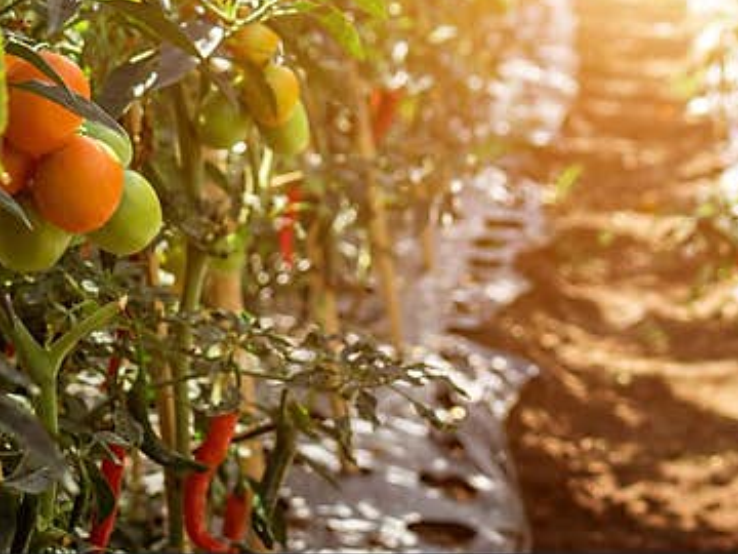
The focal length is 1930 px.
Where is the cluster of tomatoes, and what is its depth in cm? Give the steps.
Position in the image: (54, 171)
Endpoints: (5, 60), (113, 255)
Size in pixels = √((113 − 5)² + (255 − 60)²) = 223 px
Real size ≈ 12.9 cm
Distance from the camera = focal length × real size ÷ size in pixels = 1930 × 12.9 ÷ 223 = 111.6 cm
